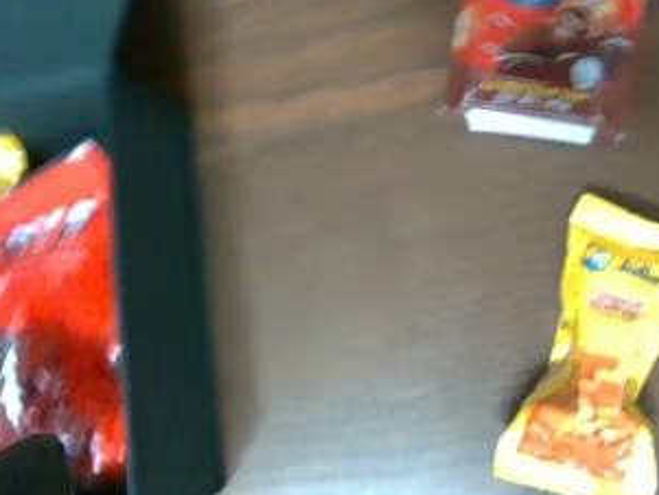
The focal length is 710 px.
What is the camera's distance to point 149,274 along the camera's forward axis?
0.302 metres

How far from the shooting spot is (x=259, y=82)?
1.171 feet

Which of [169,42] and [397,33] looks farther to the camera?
[169,42]

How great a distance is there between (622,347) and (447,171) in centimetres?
11.3

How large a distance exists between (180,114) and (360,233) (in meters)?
0.105

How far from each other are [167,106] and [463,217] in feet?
0.483

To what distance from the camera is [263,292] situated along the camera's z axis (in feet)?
1.144

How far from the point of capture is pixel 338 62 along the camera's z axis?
34.8 centimetres

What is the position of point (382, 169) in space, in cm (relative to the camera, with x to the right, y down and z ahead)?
(2.6, -3.7, 33.9)

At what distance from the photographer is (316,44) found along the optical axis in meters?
0.351

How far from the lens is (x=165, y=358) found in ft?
1.003

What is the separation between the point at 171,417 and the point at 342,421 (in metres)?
0.078

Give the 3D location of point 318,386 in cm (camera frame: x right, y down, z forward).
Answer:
(-0.4, 6.5, 33.9)

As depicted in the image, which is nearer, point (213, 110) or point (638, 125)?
point (638, 125)

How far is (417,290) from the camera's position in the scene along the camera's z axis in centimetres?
33.1

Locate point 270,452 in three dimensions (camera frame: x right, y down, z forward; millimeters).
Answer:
(-27, 96, 342)

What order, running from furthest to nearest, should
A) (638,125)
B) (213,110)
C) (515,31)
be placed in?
(213,110) > (638,125) > (515,31)

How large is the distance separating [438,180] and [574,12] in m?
0.096

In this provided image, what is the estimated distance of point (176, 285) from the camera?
323mm

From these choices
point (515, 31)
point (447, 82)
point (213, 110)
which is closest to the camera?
point (515, 31)

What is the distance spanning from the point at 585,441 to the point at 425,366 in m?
0.079

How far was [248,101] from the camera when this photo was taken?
358 mm

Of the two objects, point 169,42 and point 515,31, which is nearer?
point 515,31
